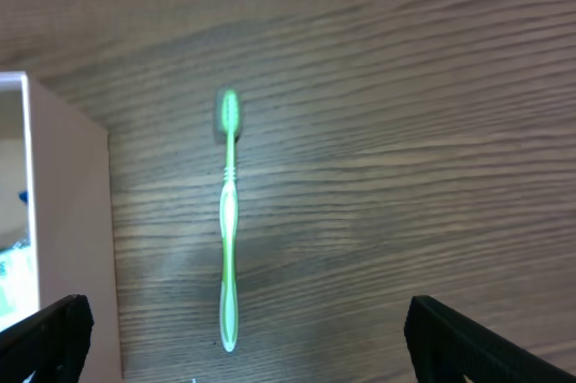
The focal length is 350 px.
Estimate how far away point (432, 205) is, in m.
0.265
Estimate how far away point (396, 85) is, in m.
0.274
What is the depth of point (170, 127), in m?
0.266
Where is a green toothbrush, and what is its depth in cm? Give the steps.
Location: (228, 119)
Edge pixels: (227, 89), (227, 351)
Span in pixels = 351 − 89 = 262 px
True span ≈ 18.7 cm
Distance = focal length × true span ÷ span in pixels = 350 × 18.7 ÷ 262 = 25.0 cm
